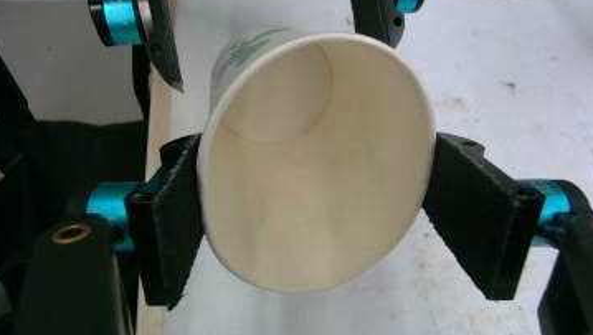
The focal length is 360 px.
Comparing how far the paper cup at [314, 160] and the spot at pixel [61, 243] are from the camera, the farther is the paper cup at [314, 160].
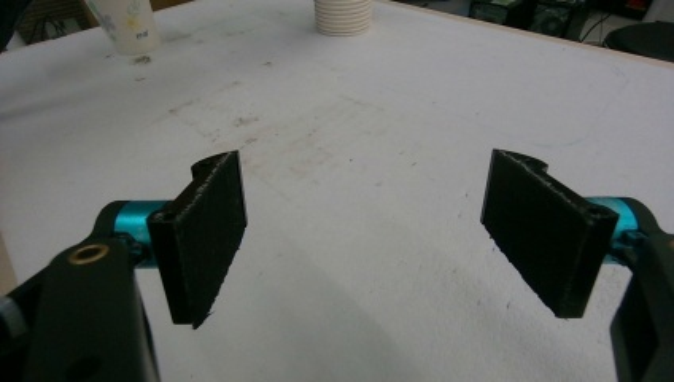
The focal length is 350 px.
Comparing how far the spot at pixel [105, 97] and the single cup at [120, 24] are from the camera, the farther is the single cup at [120, 24].
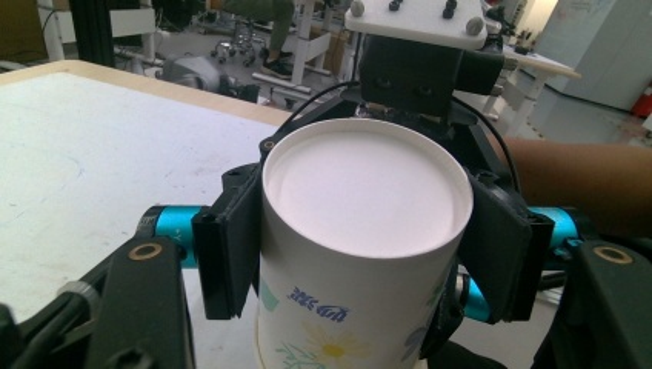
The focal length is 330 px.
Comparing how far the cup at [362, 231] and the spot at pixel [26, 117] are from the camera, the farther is the spot at pixel [26, 117].
